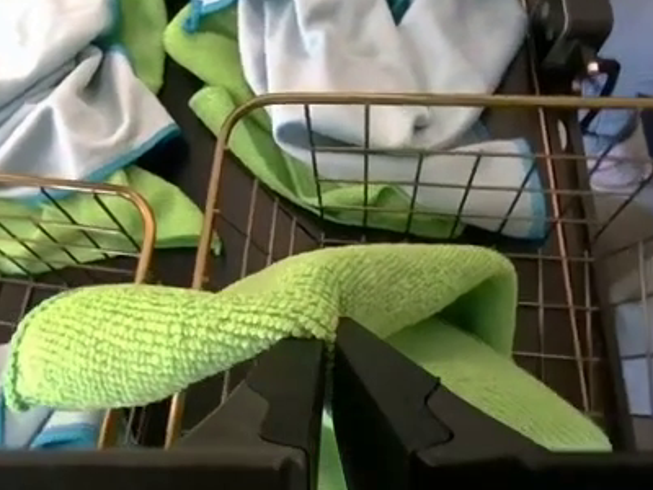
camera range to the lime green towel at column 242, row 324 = 99 mm
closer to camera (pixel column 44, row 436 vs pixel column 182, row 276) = Pixel column 44, row 436
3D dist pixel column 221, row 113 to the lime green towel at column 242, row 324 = 248 mm
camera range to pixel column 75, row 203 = 307 mm
